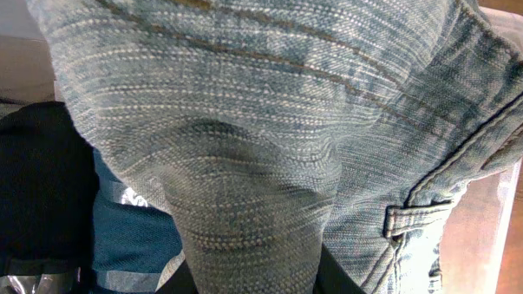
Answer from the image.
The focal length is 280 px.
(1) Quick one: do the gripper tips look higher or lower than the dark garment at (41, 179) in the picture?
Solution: In the picture, the gripper tips appear lower than the dark garment at (41, 179).
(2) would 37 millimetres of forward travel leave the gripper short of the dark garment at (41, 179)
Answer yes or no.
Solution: yes
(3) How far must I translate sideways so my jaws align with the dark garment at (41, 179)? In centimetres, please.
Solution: 11.9 centimetres left, more or less.
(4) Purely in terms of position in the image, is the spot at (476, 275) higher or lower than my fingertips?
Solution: In the image, the spot at (476, 275) appears lower than the fingertips.
